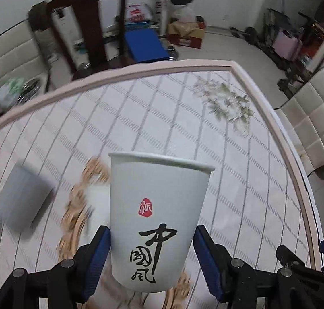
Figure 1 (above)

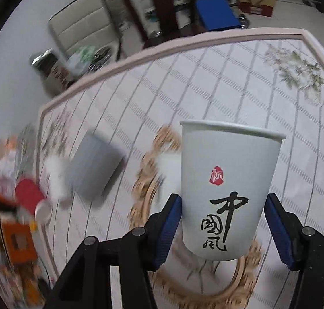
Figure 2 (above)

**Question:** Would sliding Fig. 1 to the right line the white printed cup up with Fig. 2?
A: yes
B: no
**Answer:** A: yes

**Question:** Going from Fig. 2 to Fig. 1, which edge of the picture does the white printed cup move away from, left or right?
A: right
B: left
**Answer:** A: right

